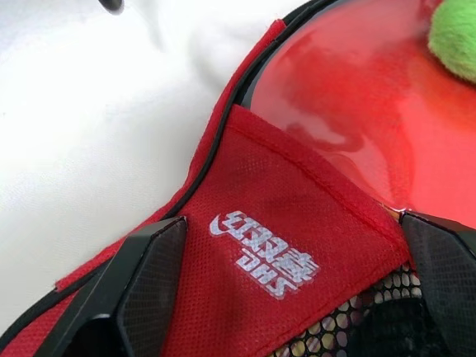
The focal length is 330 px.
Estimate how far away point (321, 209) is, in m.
0.101
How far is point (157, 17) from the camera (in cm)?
16.8
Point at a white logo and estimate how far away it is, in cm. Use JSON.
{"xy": [277, 267], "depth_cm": 9.2}
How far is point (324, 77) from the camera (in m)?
0.132
